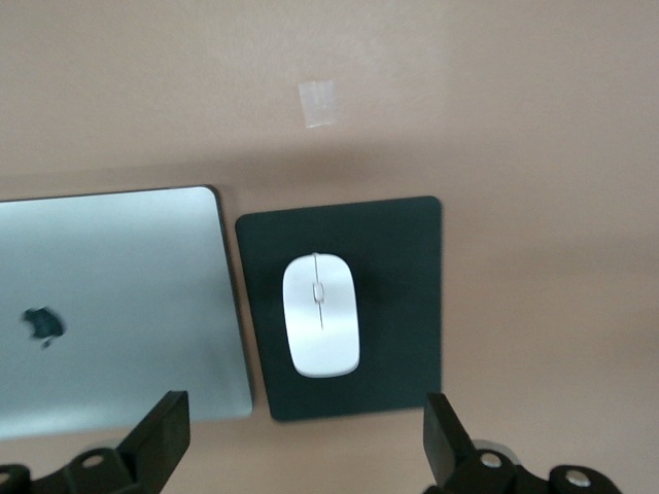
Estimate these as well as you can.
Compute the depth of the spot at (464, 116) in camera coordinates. Approximately 29.0 cm.
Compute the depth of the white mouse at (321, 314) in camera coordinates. Approximately 32.6 cm.
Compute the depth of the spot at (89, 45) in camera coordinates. Approximately 26.1 cm.
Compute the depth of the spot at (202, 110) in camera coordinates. Approximately 27.9 cm.
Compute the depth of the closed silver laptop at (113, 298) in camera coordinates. Approximately 31.4 cm.
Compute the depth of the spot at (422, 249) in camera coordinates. Approximately 32.3 cm.
